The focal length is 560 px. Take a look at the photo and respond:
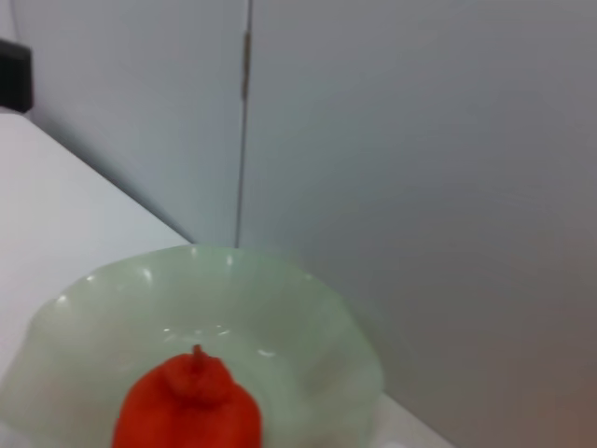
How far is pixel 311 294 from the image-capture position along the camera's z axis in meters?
0.404

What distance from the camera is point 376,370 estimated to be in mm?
357

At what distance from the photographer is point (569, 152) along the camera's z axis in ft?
0.829

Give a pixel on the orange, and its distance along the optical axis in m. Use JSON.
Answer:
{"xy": [191, 407], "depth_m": 0.312}

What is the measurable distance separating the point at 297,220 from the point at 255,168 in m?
0.051

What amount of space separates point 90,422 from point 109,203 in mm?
252

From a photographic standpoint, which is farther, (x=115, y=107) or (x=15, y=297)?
(x=115, y=107)

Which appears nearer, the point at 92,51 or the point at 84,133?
the point at 92,51

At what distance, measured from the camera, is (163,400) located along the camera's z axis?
31.3cm

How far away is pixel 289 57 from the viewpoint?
1.149ft

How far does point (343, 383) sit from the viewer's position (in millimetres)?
362

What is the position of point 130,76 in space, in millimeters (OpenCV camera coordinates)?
(-152, -130, 495)

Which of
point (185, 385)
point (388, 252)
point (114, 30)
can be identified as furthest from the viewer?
point (114, 30)

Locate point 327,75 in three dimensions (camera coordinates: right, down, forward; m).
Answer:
(0.014, -0.088, 0.333)

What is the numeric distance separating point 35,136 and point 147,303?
13.04 inches

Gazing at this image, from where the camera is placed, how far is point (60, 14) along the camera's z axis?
54.8 centimetres

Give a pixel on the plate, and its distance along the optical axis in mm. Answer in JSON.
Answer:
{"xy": [309, 328], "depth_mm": 397}

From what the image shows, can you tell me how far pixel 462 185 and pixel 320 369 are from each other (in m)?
0.162

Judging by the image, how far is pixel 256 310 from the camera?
16.52 inches
